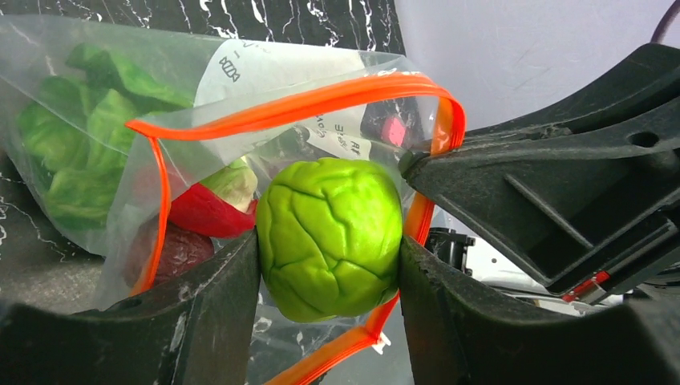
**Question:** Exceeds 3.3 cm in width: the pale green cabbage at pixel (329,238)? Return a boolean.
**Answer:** true

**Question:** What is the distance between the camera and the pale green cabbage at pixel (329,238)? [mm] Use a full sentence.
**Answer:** The pale green cabbage at pixel (329,238) lies at roughly 118 mm from the camera.

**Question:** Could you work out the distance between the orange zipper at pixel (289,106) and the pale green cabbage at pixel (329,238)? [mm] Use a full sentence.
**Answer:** The orange zipper at pixel (289,106) and the pale green cabbage at pixel (329,238) sit about 46 mm from each other.

